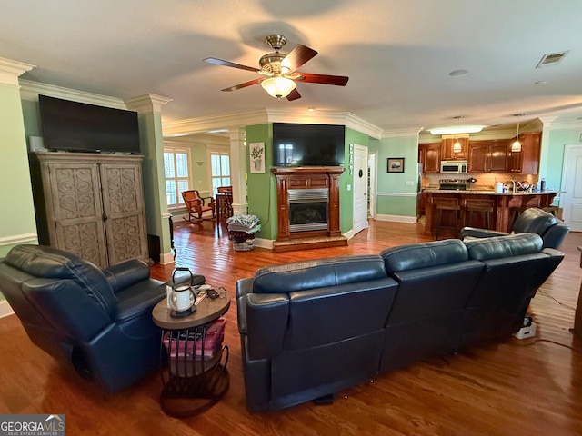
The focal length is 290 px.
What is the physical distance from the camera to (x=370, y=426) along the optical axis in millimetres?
1696

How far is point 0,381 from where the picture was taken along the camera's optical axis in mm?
2082

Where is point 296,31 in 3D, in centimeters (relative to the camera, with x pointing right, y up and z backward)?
(5, 150, -236)

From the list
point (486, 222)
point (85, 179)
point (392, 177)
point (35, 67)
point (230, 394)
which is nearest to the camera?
point (230, 394)

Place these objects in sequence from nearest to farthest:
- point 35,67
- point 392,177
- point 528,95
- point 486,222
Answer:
point 35,67 < point 528,95 < point 486,222 < point 392,177

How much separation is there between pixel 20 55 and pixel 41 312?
104 inches

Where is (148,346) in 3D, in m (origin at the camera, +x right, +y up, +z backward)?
(-0.98, -0.89, -2.03)

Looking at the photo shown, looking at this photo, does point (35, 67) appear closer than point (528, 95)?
Yes

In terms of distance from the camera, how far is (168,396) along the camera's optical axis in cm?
190

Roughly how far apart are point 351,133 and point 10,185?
5.46 metres

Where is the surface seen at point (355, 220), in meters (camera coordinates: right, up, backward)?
(1.48, -0.05, -6.78)

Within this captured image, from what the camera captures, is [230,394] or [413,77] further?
[413,77]

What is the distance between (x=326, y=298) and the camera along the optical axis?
5.05ft

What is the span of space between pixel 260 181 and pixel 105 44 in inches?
129

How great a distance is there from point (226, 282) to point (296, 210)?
7.34ft

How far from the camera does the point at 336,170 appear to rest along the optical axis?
222 inches

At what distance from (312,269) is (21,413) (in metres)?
2.01

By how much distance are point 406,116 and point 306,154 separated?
2.35 metres

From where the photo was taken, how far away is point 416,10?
2064 millimetres

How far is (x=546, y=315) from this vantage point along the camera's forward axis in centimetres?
293

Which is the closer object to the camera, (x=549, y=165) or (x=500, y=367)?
(x=500, y=367)

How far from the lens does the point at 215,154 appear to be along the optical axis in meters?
9.50

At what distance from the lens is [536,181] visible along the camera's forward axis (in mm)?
7039
